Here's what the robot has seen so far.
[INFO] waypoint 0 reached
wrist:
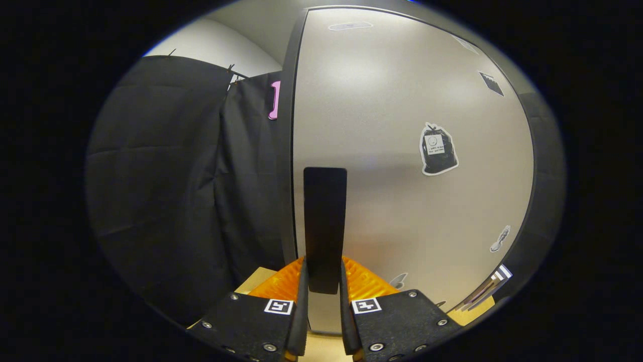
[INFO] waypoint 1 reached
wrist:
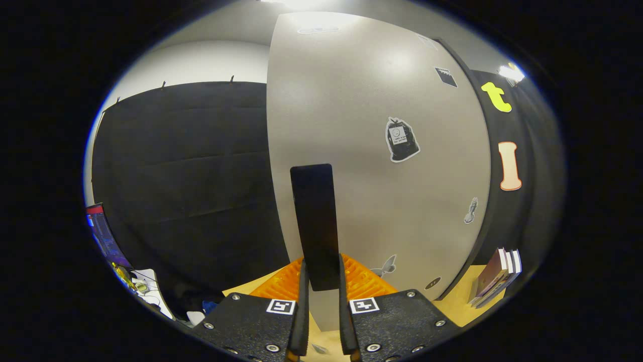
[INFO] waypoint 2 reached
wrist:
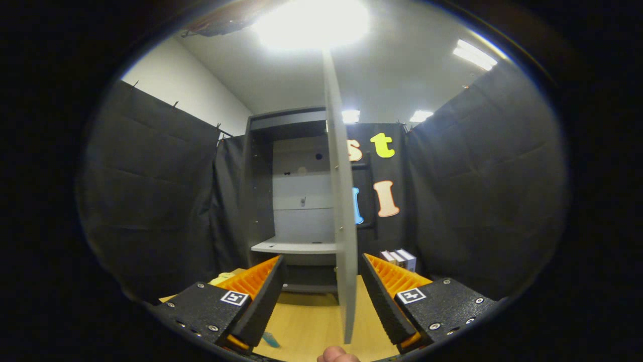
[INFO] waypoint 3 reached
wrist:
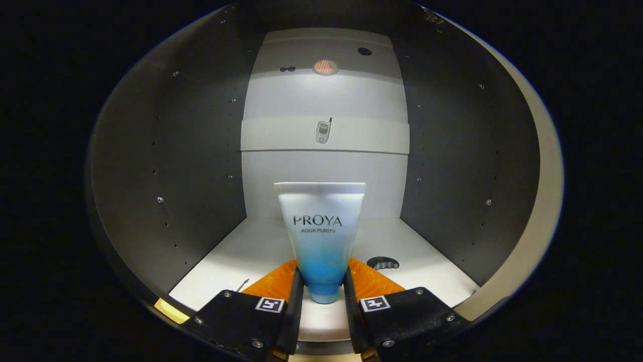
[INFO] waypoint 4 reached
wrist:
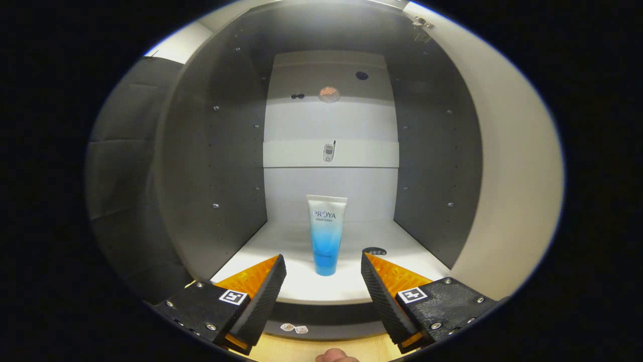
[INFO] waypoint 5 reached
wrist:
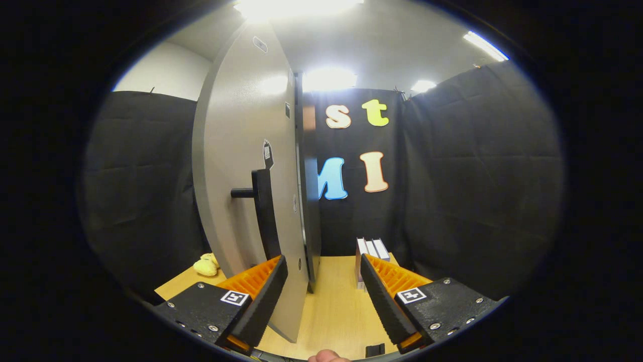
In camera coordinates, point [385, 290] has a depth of 0.080 m.
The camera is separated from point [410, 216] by 0.951 m.
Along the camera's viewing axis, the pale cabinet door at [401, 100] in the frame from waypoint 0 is 0.119 m out.
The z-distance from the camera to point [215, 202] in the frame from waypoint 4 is 0.192 m.
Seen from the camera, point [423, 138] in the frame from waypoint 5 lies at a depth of 0.873 m.
